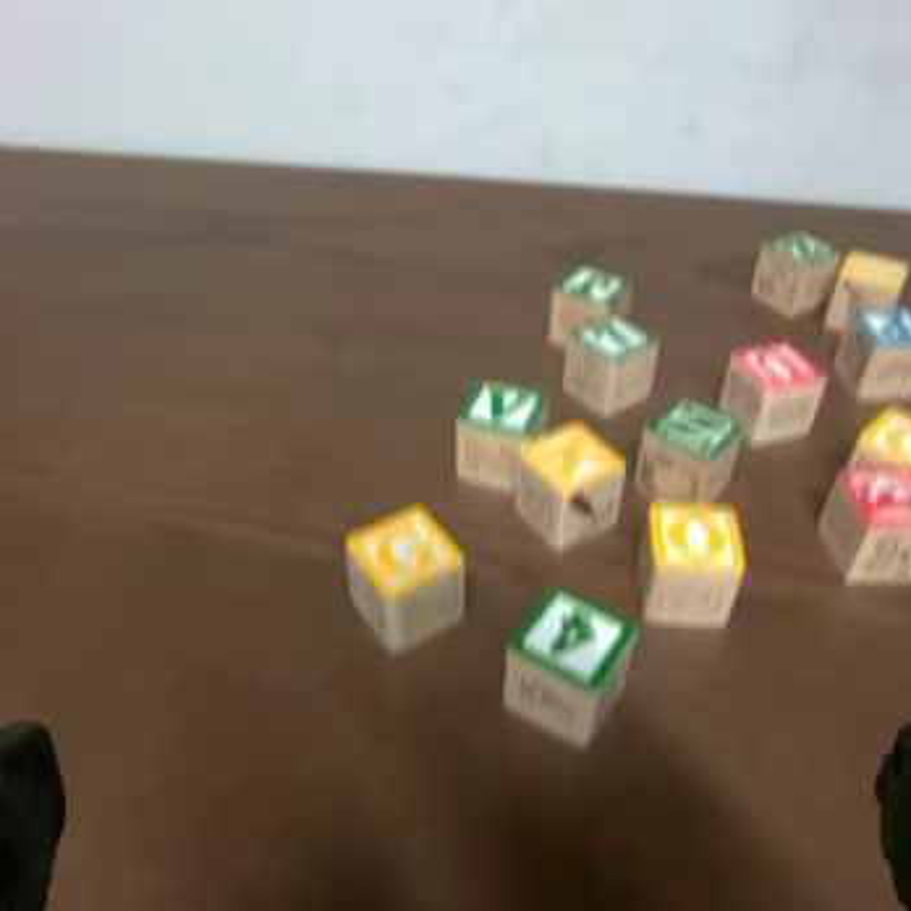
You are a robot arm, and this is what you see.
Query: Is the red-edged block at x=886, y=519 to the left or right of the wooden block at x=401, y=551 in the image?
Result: right
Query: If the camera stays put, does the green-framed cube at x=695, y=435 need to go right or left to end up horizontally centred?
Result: left
